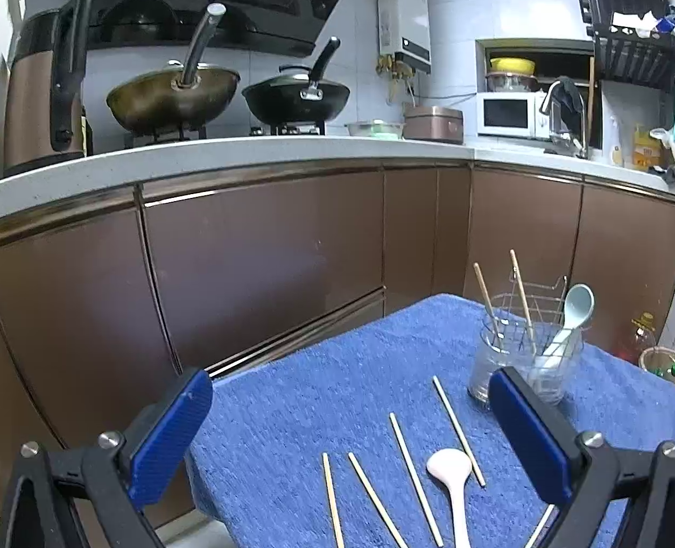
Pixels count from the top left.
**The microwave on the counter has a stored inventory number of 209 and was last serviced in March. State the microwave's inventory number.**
Inventory number 209

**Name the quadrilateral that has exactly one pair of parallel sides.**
A quadrilateral with exactly one pair of parallel sides is called a trapezoid, or a trapezium in British English.

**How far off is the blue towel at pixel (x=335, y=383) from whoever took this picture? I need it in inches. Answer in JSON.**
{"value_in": 17.9}

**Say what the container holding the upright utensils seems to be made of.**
It seems to be made of clear glass or plastic.

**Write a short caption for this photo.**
A gripper reaches toward utensils laid out in a kitchen with brown cabinets.

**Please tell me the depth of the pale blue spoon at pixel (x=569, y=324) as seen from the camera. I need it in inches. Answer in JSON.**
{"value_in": 13.4}

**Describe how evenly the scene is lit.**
The scene is fairly evenly lit, with some soft reflections on the glossy cabinet doors.

